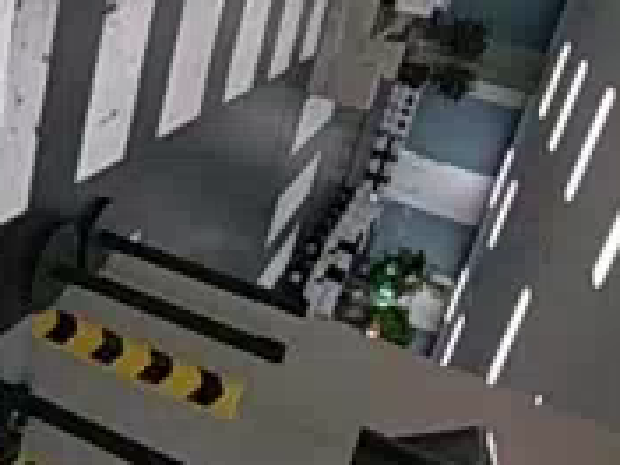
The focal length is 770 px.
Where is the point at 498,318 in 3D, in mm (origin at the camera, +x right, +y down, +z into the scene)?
(2213, 1024, 10035)

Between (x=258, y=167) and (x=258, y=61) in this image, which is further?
(x=258, y=167)

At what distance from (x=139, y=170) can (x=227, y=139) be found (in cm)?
138.6

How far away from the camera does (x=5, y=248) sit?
2.29 metres

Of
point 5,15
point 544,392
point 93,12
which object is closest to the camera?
point 5,15

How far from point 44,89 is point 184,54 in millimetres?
1195

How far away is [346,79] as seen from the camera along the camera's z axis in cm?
682.0

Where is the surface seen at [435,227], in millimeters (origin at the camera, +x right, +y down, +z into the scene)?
(2383, -140, 16006)

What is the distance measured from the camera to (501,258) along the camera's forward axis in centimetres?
1138.0

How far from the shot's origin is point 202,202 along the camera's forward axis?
4547 mm

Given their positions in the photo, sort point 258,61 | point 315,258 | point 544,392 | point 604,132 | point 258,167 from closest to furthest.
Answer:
point 258,61
point 258,167
point 544,392
point 604,132
point 315,258

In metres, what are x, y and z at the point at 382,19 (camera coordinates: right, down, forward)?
(0.847, -2.598, 9.429)

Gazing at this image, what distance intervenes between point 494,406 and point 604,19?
26.949 feet

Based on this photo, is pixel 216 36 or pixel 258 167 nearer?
pixel 216 36

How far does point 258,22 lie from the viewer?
4343 mm

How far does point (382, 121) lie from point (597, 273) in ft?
30.32

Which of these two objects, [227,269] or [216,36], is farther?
[227,269]

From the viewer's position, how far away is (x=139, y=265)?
3345 millimetres

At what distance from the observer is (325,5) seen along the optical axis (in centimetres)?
628.6

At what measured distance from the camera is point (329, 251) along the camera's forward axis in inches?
427.69

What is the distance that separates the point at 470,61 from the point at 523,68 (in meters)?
0.99

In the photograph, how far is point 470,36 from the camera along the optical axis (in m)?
14.67

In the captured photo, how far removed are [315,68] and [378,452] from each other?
5.29 meters
